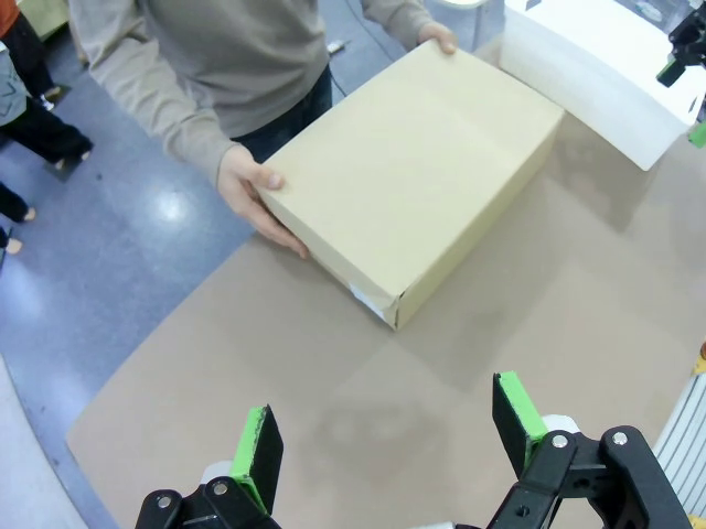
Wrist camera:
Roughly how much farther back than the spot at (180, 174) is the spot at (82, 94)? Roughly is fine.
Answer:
327 mm
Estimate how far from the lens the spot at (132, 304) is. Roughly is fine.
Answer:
1404 mm
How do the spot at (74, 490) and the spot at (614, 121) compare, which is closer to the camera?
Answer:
the spot at (614, 121)
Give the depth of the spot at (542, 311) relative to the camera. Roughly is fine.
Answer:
470 mm
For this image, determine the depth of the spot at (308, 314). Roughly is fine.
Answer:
482 mm
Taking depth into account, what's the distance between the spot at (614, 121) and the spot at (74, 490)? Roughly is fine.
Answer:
1970 mm
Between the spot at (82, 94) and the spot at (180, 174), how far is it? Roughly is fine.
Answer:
1314 mm
